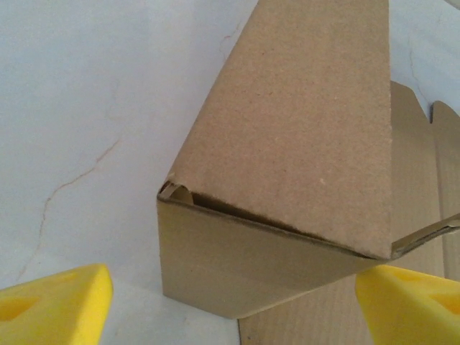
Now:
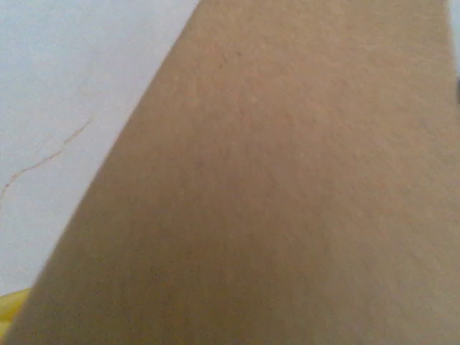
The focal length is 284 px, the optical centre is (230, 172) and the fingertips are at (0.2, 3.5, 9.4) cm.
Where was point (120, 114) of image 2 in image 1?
[143, 136]
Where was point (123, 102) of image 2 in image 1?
[144, 126]
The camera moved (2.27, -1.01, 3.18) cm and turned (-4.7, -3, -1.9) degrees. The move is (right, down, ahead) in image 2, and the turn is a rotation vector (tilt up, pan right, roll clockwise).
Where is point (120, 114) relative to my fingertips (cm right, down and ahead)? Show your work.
Match in image 1: (143, 136)
Lens distortion: small
Corrected for the turn = (143, 136) rotated by (4.7, 3, 1.9) degrees = (160, 110)
Parallax in x = 160 - 120 = 40 px
Pixels from centre = 160 - 230 = -70 px
Depth = (focal length * move right - pixels from centre * move ahead) / parallax = (284 * 2.27 - (-70) * 3.18) / 40 = (644.68 - (-222.6)) / 40 = 867.28 / 40 = 21.7 cm
Right of the camera = (x - centre x) * depth / focal length = (120 - 230) * 21.7 / 284 = -8.4 cm
Down from the camera = (y - centre y) * depth / focal length = (114 - 172) * 21.7 / 284 = -4.4 cm
Offset = (right, down, depth) - fingertips = (-8.4, -4.4, 21.7) - (0.2, 3.5, 9.4) = (-8.6, -7.9, 12.3) cm
Between the fingers? no
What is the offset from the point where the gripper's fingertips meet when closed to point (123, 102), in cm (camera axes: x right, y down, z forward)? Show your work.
Match in image 1: (144, 126)
Lens distortion: small
Corrected for the turn = (144, 126) rotated by (4.7, 3, 1.9) degrees = (161, 100)
Parallax in x = 161 - 123 = 38 px
Pixels from centre = 161 - 230 = -69 px
Depth = (focal length * move right - pixels from centre * move ahead) / parallax = (284 * 2.27 - (-69) * 3.18) / 38 = (644.68 - (-219.42)) / 38 = 864.1 / 38 = 22.7 cm
Right of the camera = (x - centre x) * depth / focal length = (123 - 230) * 22.7 / 284 = -8.6 cm
Down from the camera = (y - centre y) * depth / focal length = (102 - 172) * 22.7 / 284 = -5.6 cm
Offset = (right, down, depth) - fingertips = (-8.6, -5.6, 22.7) - (0.2, 3.5, 9.4) = (-8.8, -9.1, 13.3) cm
Between the fingers? no
